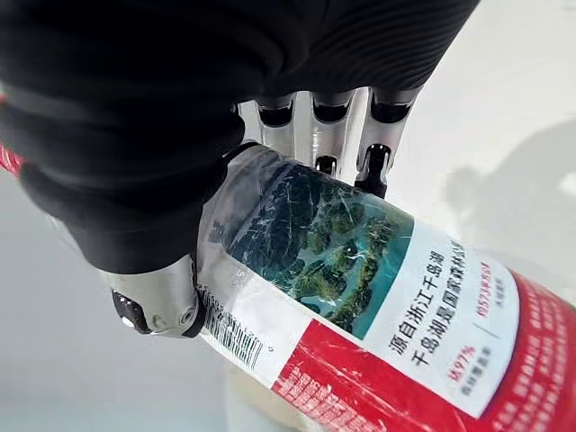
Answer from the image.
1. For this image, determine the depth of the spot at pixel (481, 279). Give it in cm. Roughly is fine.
9
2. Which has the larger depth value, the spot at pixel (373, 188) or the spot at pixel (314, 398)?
spot at pixel (373, 188)
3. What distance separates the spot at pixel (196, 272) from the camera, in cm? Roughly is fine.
9
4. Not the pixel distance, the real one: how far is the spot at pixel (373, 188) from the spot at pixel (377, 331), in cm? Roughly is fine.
8
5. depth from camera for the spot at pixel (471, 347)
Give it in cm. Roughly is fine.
7
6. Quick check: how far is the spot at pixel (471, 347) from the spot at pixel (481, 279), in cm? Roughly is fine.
2
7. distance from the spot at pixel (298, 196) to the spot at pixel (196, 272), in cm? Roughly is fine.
4
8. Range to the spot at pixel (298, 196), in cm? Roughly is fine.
9
